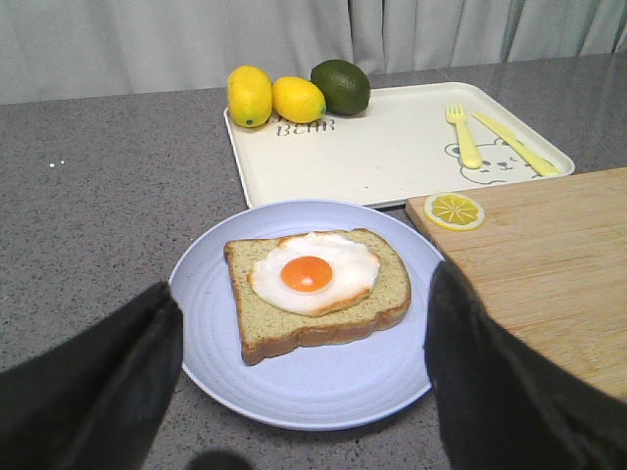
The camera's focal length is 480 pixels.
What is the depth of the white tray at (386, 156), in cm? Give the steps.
Real size ~ 37.4 cm
Edges: (238, 167), (529, 127)
Apparent size = sqrt((529 - 238)**2 + (167 - 127)**2) = 294 px
Depth = focal length * real size / apparent size = 480 * 37.4 / 294 = 61.1 cm
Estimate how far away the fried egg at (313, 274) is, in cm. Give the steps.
Real size ~ 10.1 cm
Edges: (250, 274), (377, 274)
Apparent size = 377 - 250 = 127 px
Depth = focal length * real size / apparent size = 480 * 10.1 / 127 = 38.2 cm
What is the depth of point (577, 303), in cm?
38.0
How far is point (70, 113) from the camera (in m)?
0.652
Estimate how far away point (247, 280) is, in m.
0.379
